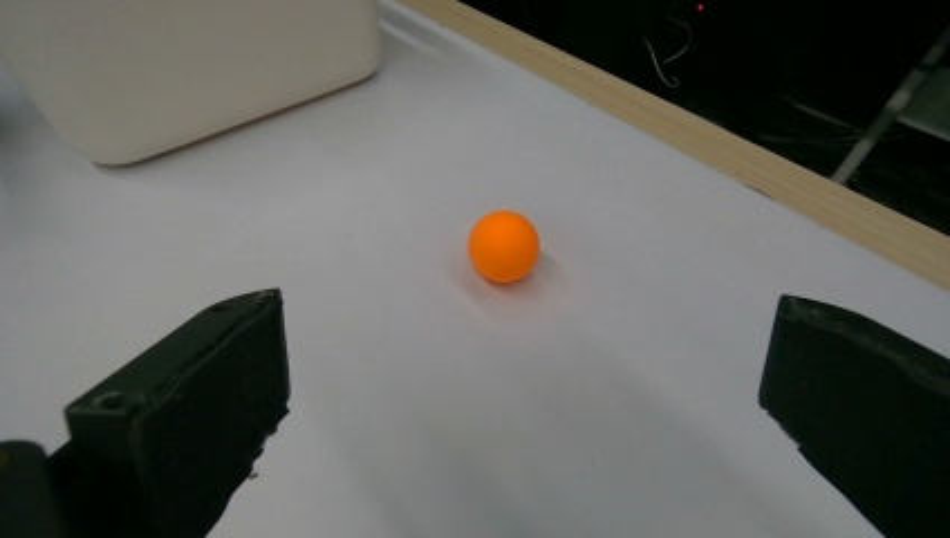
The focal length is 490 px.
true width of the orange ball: 3.7cm.
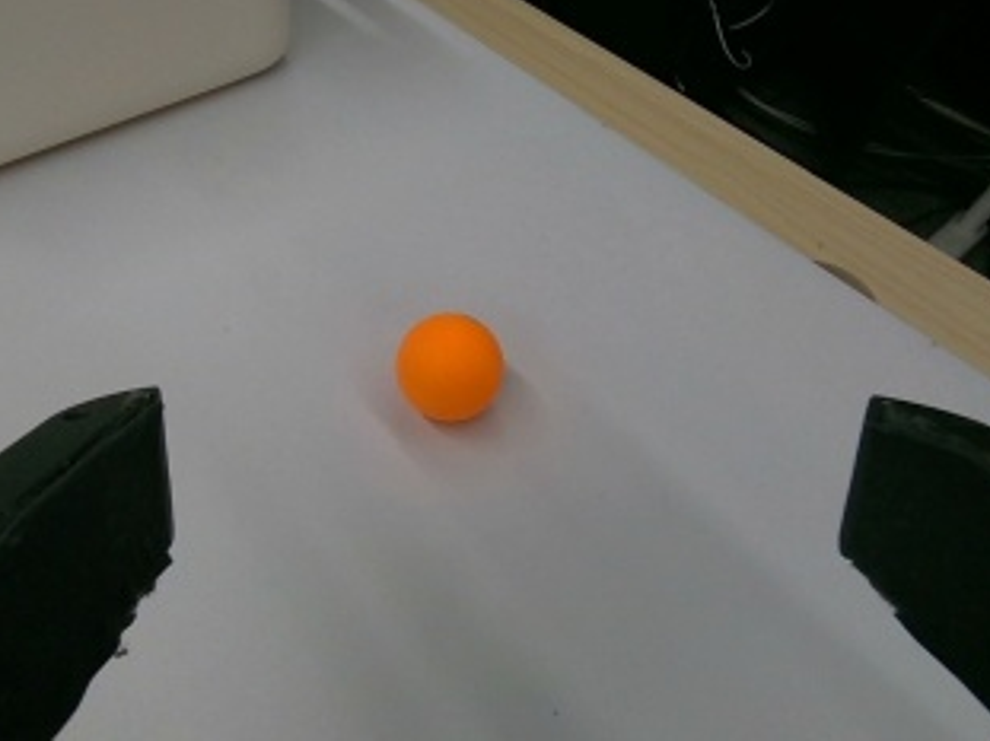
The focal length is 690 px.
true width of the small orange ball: 3.7cm.
